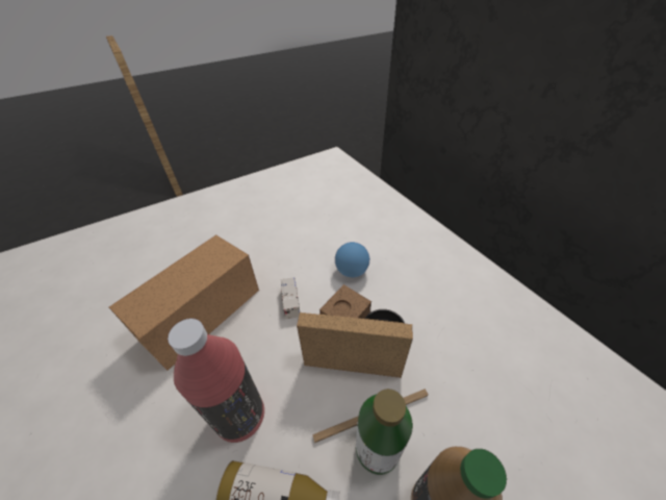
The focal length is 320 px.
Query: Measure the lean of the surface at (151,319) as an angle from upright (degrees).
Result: approximately 90 degrees
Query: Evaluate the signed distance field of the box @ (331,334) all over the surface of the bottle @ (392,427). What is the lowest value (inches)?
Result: approximately 2.6 in
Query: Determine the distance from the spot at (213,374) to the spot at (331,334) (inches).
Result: approximately 6.0 in
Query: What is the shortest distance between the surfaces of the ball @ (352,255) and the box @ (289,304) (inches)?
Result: approximately 3.0 in
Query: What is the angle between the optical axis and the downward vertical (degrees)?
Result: approximately 45 degrees
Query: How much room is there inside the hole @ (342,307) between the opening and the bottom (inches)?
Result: approximately 0.2 in
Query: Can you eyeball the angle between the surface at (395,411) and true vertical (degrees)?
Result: approximately 89 degrees
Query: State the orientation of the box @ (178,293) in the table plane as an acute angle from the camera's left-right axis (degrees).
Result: approximately 53 degrees
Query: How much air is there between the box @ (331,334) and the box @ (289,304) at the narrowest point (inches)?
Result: approximately 2.7 in
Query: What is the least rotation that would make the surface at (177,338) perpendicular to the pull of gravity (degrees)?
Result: approximately 0 degrees
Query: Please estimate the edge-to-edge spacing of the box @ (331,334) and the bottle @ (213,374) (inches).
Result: approximately 2.9 in
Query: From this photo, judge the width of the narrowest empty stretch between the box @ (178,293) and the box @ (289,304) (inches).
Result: approximately 1.7 in
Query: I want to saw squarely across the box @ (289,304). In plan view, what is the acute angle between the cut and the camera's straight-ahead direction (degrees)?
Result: approximately 79 degrees
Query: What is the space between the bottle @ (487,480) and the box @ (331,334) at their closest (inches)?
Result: approximately 4.7 in
